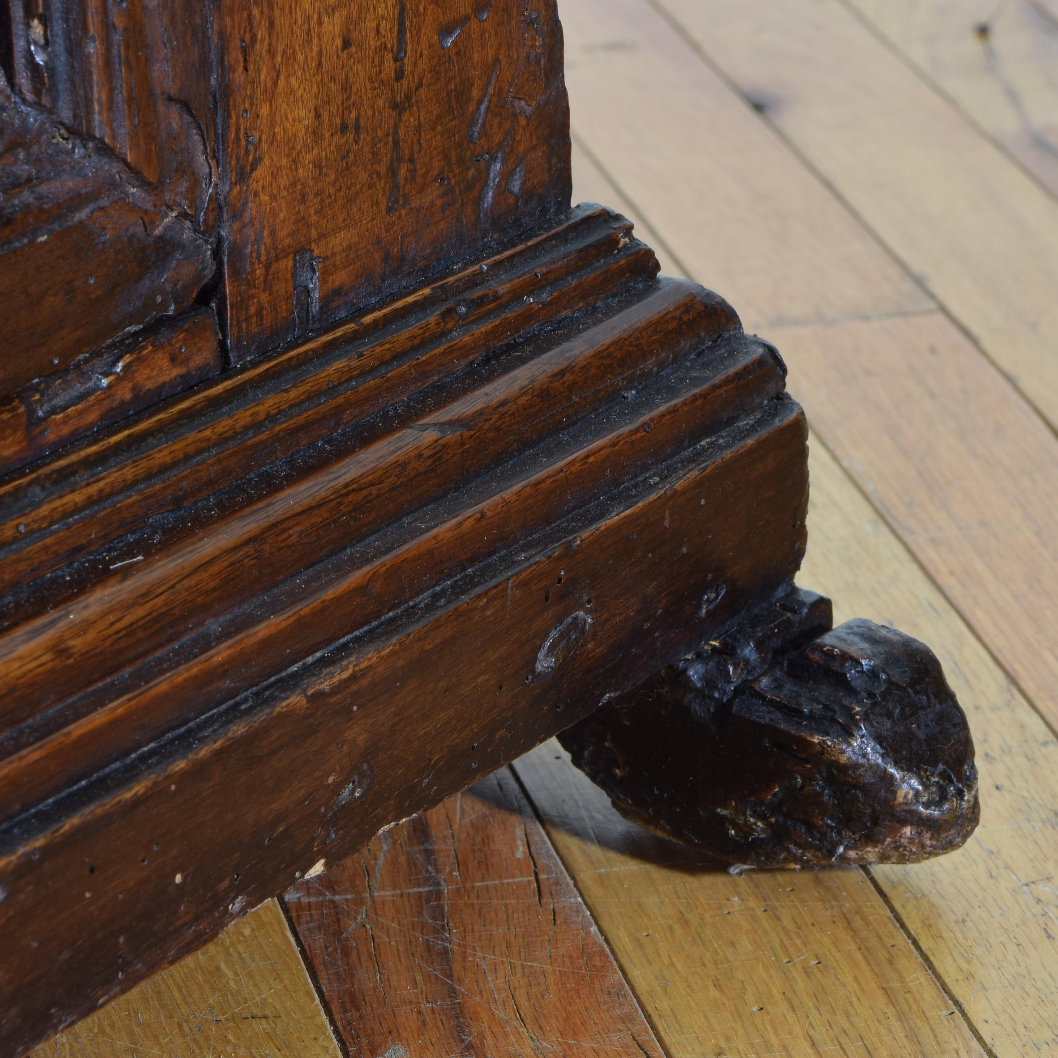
<question>what depth is the carved paw foot at
(A) 127.8 cm
(B) 85.8 cm
(C) 57.6 cm</question>
<answer>B</answer>
<question>What is the distance between the surface at (1049, 443) and the carved paw foot at (792, 742), measured point to point?
(A) 49.1 cm
(B) 28.7 cm</question>
<answer>B</answer>
<question>Would you say the surface at (285, 612) or the surface at (1049, 443) is farther from the camera?
(A) the surface at (285, 612)
(B) the surface at (1049, 443)</question>
<answer>B</answer>
